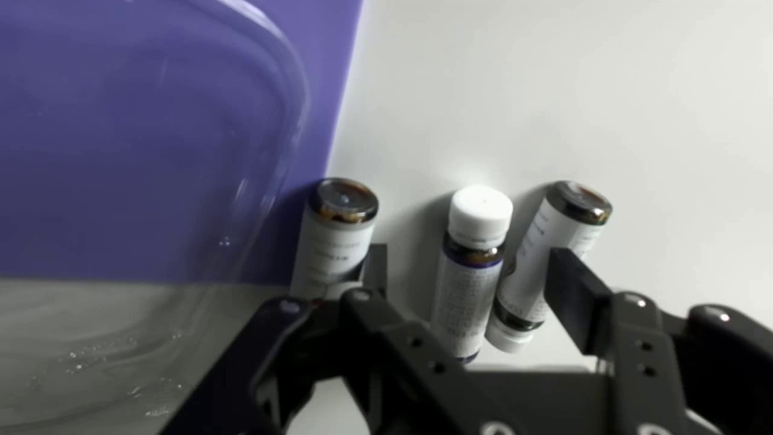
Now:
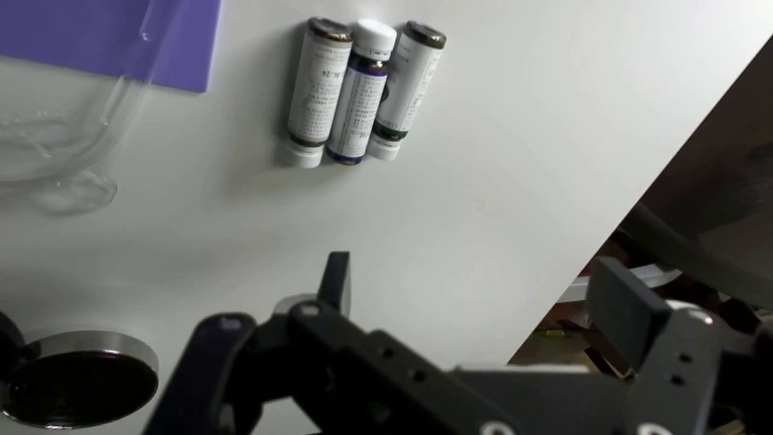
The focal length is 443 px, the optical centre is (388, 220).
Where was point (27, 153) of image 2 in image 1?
[94, 365]
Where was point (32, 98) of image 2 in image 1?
[99, 314]
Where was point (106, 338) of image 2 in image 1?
out of view
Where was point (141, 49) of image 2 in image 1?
[221, 255]
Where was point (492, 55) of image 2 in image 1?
[656, 210]
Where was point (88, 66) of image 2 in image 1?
[161, 277]
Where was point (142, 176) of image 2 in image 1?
hidden
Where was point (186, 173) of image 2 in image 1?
hidden
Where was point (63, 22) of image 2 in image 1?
[134, 238]
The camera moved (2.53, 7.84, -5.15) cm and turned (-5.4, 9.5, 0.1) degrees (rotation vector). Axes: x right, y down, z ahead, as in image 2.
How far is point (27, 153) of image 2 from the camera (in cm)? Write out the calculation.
Same point in image 1: (94, 365)
Lens distortion: small
With the camera's turn undone = (94, 365) rotated by (5.4, -9.5, -0.1) degrees = (-15, 337)
Parallax in y = 337 - 153 = 184 px
Pixels from centre = 337 - 220 = 117 px
Depth = (focal length × move down - pixels from centre × move ahead) / parallax = (443 × 7.84 - 117 × (-5.15)) / 184 = (3473.12 - (-602.55)) / 184 = 4075.67 / 184 = 22.2 cm
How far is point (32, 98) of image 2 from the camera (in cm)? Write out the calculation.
Same point in image 1: (99, 314)
Lens distortion: small
With the camera's turn undone = (99, 314) rotated by (5.4, -9.5, -0.1) degrees = (-13, 281)
Parallax in y = 281 - 98 = 183 px
Pixels from centre = 281 - 220 = 61 px
Depth = (focal length × move down - pixels from centre × move ahead) / parallax = (443 × 7.84 - 61 × (-5.15)) / 183 = (3473.12 - (-314.15)) / 183 = 3787.27 / 183 = 20.7 cm
